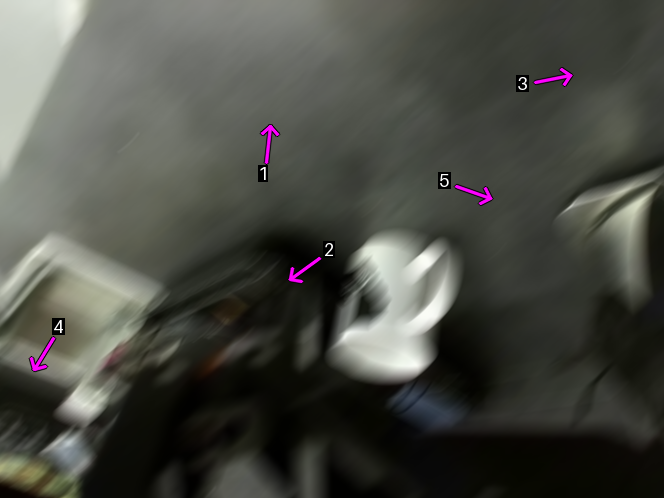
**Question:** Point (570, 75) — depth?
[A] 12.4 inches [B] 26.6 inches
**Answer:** [A] 12.4 inches

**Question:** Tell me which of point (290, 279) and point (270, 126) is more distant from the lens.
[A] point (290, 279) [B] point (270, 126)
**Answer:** [A] point (290, 279)

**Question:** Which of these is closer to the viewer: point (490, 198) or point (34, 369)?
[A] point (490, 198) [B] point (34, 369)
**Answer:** [A] point (490, 198)

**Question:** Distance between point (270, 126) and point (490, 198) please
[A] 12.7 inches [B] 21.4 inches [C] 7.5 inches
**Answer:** [C] 7.5 inches

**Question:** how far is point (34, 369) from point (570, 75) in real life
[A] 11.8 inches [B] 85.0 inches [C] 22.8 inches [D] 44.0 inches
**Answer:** [D] 44.0 inches

